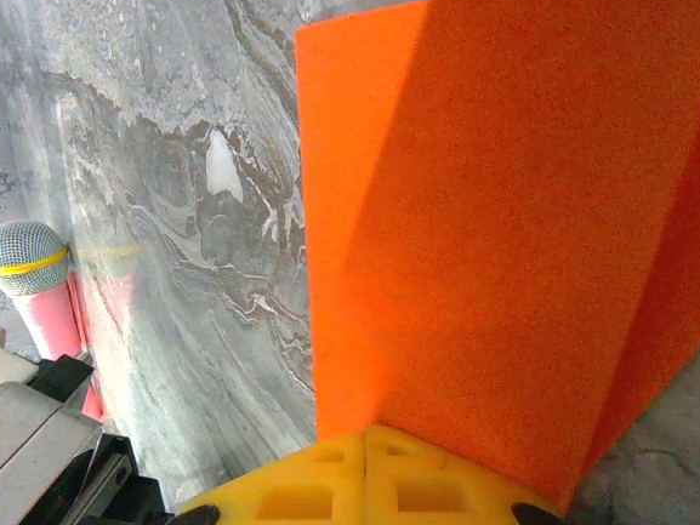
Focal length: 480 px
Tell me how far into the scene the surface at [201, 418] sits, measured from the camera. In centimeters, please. 18.7 cm
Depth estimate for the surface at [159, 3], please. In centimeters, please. 13.7 cm
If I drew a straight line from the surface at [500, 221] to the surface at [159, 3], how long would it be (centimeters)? 12.6 cm
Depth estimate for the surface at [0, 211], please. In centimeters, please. 54.4 cm
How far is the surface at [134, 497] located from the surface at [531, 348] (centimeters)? 17.1 cm
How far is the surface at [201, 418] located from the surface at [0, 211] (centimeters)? 50.7 cm
